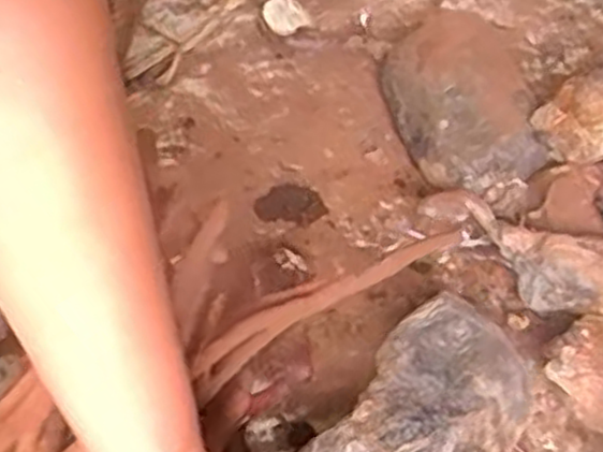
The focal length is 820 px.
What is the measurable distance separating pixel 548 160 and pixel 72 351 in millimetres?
521

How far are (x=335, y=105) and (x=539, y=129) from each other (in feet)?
0.731

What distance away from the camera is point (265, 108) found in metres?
0.813

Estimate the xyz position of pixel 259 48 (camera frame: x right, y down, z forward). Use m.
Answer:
(-0.043, -0.186, 0.878)

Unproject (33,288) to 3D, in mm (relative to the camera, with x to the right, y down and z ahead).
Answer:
(-92, 22, 290)

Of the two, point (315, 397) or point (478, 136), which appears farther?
point (478, 136)

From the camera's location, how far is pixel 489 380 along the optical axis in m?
0.501

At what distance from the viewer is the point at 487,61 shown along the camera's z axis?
749mm

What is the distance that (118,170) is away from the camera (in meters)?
0.290

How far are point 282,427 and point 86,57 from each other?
1.157 feet

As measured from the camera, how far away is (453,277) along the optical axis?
0.675 meters

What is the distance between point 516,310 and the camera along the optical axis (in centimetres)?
64.8

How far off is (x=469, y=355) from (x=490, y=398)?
3.1 cm

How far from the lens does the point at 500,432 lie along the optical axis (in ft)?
1.679

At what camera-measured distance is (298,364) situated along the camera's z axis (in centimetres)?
54.5

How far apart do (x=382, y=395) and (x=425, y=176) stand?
307mm

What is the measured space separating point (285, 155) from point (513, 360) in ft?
1.082

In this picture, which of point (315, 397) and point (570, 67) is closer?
point (315, 397)

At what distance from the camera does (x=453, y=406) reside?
487 mm

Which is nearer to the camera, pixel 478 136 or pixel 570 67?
pixel 478 136

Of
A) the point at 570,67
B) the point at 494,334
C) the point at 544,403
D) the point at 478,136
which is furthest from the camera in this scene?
the point at 570,67

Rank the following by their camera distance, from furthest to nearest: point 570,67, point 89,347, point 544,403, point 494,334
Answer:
point 570,67 → point 544,403 → point 494,334 → point 89,347

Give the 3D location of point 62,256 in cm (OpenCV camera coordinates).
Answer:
(-8.2, 1.1, 28.8)
